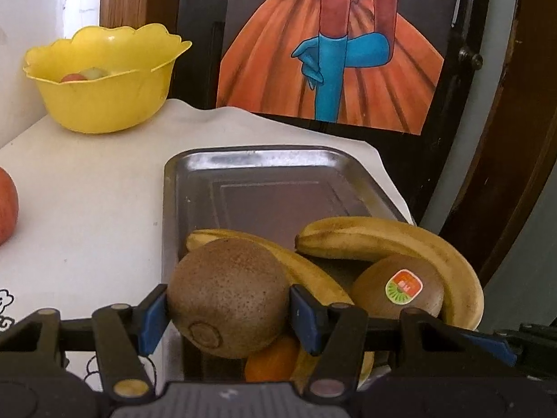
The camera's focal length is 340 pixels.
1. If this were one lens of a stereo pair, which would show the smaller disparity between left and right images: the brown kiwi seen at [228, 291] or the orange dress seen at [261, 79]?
the orange dress
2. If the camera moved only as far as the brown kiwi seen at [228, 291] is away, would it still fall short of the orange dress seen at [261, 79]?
yes
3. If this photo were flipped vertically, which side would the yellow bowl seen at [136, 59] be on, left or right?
left
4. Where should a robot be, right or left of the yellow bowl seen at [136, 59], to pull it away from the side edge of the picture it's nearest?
right
